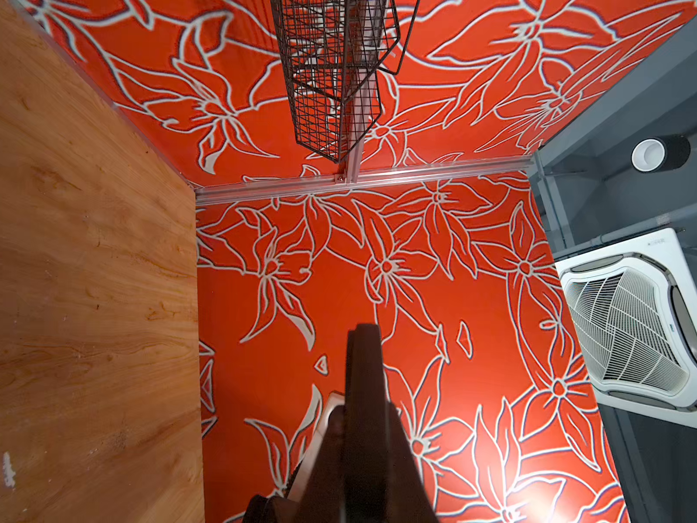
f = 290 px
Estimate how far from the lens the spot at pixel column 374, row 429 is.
Approx. 71 mm
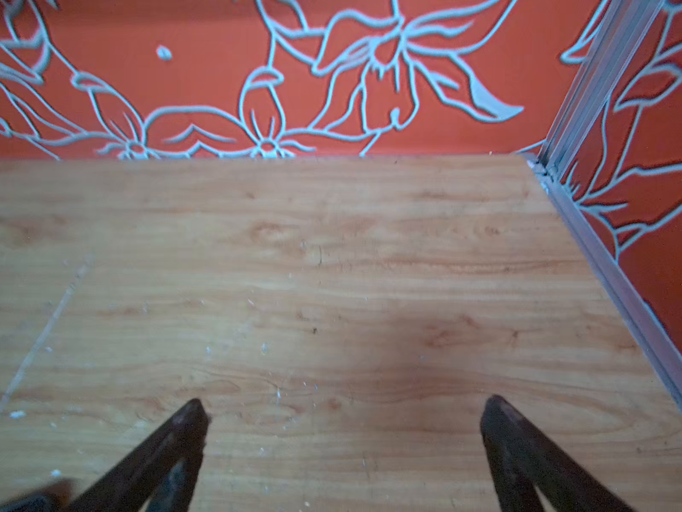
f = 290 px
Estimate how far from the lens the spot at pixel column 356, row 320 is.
Approx. 274 mm
